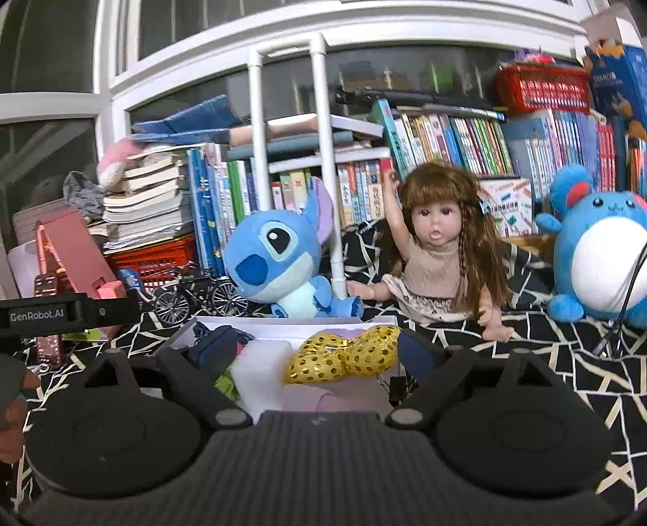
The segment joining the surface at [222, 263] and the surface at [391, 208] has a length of 12 in.
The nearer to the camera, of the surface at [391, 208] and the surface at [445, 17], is the surface at [391, 208].
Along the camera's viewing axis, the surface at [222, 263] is 21 in out.
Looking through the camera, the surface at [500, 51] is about 20 in away.
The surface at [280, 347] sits 11 in from the camera.
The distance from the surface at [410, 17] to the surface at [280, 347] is 28 in.
